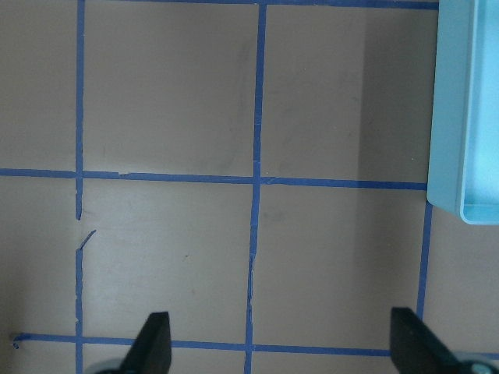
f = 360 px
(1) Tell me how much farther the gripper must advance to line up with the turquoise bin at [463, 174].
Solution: 23.9 centimeters or so.
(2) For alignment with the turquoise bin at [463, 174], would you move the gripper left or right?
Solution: Pretty sure it's right.
